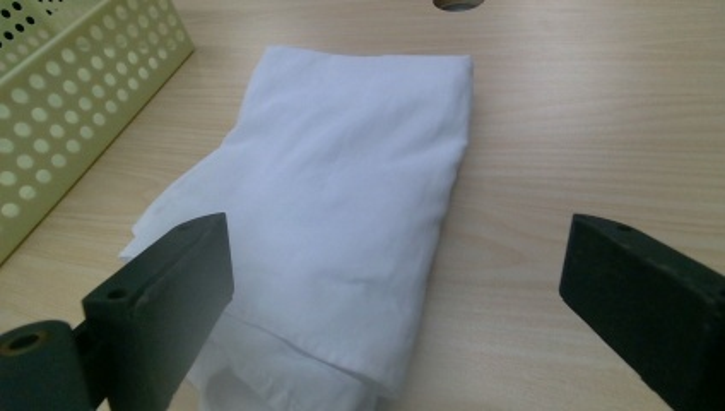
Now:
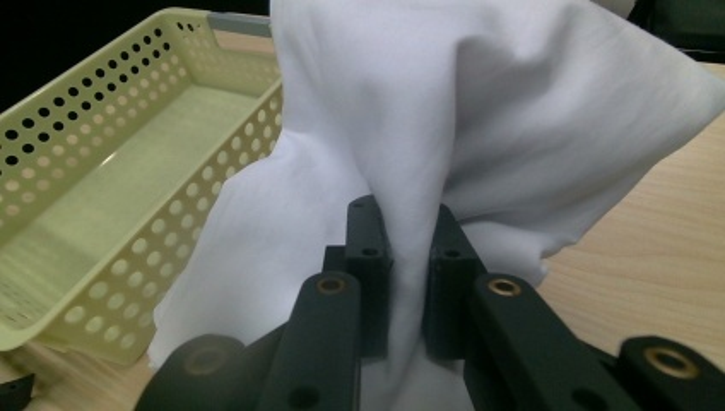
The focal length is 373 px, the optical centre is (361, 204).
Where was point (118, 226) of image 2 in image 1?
out of view
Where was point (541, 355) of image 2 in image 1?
on the gripper
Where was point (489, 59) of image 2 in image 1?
out of view
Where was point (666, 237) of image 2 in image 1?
[477, 82]
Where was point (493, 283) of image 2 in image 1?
on the gripper
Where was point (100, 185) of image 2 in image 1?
out of view
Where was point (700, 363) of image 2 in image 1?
on the gripper
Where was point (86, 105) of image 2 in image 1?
out of view
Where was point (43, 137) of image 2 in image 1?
out of view
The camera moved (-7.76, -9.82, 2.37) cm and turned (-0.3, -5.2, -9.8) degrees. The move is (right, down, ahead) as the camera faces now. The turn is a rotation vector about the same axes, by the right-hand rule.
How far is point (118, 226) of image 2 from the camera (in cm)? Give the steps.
In image 1: out of view, so can't triangulate
Depth: about 31.8 cm
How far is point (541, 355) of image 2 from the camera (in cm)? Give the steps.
In image 1: it moves with the camera, so can't triangulate
Depth: about 5.3 cm
